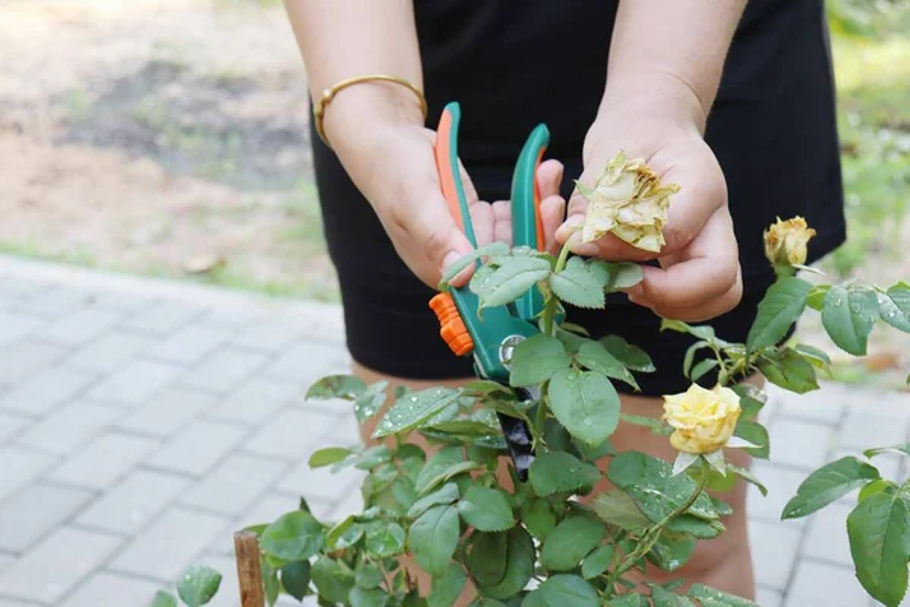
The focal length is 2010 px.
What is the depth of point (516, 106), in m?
1.273
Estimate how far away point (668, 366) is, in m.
1.298
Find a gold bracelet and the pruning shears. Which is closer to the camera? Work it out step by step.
Gold bracelet: at (354, 81), depth ≈ 114.8 cm
Pruning shears: at (466, 302), depth ≈ 102.4 cm
Comparison: 102.4 < 114.8
Closer to the camera: pruning shears
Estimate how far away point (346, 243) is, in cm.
135.3
